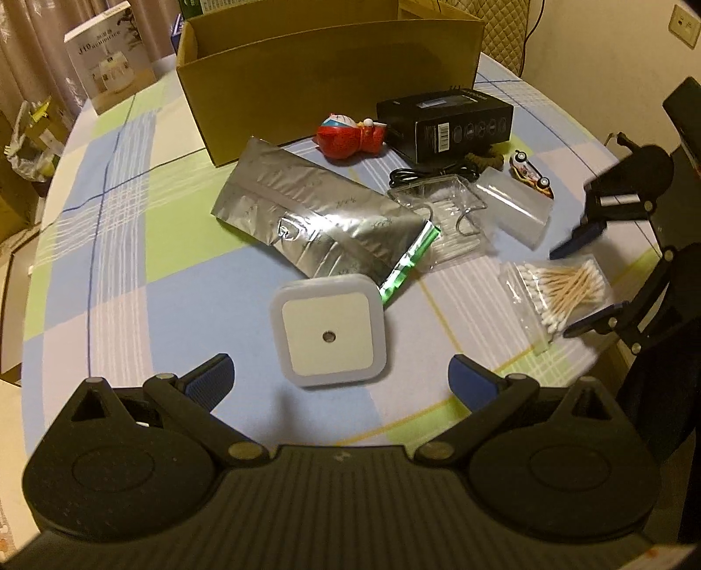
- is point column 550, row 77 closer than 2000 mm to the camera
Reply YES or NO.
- YES
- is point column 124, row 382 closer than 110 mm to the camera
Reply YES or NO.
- NO
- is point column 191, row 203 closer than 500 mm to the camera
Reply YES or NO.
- YES
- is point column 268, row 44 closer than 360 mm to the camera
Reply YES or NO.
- YES
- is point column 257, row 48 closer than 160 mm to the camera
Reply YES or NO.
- NO
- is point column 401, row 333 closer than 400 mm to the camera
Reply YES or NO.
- YES
